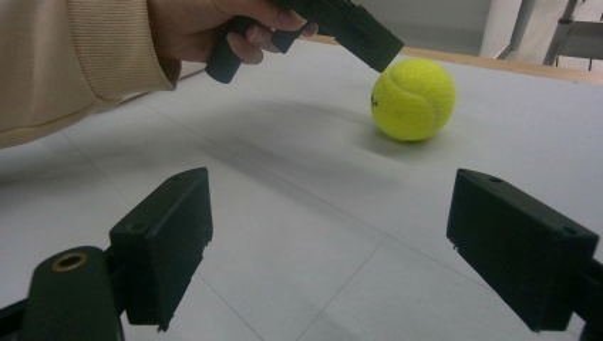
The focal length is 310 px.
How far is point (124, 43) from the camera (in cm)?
22.7
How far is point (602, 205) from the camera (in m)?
0.192
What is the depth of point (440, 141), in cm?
26.4
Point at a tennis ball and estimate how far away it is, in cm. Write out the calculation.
Location: (413, 95)
Edges: (371, 99), (454, 99)
Span in the image = 454 - 371 = 83 px
Real span ≈ 6.1 cm
Depth = focal length · real span / span in the image = 310 · 6.1 / 83 = 22.8 cm
